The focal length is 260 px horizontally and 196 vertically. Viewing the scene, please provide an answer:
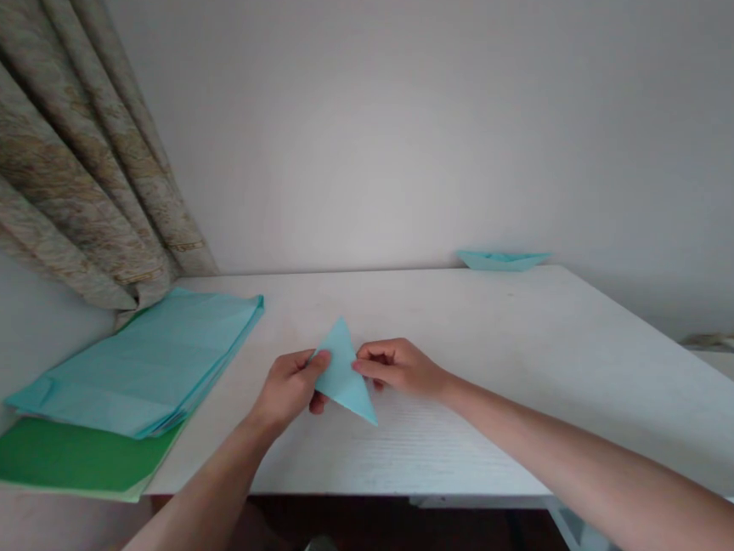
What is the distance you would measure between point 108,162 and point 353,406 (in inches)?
18.75

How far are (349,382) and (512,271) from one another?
0.511m

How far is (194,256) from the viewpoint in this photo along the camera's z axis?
537 mm

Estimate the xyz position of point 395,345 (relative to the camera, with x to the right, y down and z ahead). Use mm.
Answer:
(32, 110, 329)

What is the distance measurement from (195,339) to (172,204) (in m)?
0.310

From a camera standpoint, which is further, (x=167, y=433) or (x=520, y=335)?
(x=520, y=335)

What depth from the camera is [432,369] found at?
311 mm

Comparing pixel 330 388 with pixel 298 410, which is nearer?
pixel 298 410

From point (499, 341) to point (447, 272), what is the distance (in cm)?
24.3

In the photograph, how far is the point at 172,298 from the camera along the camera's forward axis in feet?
1.658

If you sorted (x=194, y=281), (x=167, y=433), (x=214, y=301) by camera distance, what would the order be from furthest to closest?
(x=194, y=281)
(x=214, y=301)
(x=167, y=433)

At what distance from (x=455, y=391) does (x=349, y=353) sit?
122 mm

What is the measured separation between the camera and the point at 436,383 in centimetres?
30.0

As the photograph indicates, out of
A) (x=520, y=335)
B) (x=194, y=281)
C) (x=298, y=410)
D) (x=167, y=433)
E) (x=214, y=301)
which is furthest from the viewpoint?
(x=194, y=281)

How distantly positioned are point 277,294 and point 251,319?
99mm

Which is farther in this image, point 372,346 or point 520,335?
point 520,335

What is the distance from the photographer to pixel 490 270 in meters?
0.640

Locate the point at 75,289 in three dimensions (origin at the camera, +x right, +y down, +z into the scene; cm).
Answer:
(-40.0, 2.7, 32.9)

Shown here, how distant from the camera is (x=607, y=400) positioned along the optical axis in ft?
1.188

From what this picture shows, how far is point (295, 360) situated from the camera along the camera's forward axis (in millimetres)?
308

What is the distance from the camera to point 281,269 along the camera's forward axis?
0.613 meters

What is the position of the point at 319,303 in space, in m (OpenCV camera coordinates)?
(-0.096, 0.071, 0.520)

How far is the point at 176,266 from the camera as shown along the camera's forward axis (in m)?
0.562
